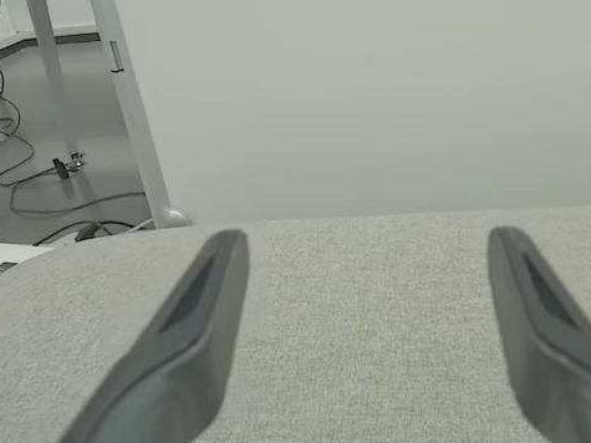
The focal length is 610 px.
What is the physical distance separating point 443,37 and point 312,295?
0.348 m

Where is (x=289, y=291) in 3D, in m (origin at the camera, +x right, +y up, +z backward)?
(-0.003, -0.043, -0.377)

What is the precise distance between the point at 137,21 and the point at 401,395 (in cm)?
52.6

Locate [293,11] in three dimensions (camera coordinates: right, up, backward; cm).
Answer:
(-0.2, 21.5, -61.4)

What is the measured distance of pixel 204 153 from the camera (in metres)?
0.727

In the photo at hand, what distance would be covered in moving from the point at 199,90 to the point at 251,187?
13.0cm

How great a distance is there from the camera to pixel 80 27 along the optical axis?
109.77 inches

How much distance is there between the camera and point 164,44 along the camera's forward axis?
26.22 inches

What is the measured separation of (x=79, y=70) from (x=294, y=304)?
8.252 ft

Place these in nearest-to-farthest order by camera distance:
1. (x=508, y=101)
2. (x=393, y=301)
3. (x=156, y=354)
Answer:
(x=156, y=354), (x=393, y=301), (x=508, y=101)

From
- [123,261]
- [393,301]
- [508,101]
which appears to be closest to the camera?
[393,301]

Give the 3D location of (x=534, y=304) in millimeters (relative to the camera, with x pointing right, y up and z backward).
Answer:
(34, -12, -85)

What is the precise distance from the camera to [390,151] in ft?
2.200

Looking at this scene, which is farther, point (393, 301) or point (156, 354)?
point (393, 301)

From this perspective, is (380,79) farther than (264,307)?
Yes

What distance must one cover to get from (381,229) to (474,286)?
10.7 cm

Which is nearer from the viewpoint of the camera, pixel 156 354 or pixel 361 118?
pixel 156 354

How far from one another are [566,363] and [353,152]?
2.022ft

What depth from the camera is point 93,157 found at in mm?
1697

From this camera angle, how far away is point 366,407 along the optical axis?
0.929 ft

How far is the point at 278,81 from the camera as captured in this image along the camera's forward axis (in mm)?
658

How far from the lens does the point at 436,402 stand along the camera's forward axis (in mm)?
278

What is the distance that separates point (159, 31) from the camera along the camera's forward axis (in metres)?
0.660
